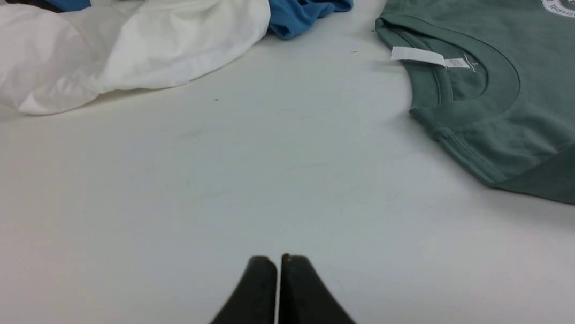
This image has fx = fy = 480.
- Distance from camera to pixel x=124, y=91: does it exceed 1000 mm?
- No
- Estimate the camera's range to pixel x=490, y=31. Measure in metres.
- 0.470 m or so.
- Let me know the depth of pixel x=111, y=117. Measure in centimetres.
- It's 39.0 cm away.
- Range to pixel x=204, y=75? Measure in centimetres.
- Around 43.6 cm.
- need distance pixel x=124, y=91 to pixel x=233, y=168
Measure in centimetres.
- Around 14.9 cm.
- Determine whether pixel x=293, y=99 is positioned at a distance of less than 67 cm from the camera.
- Yes
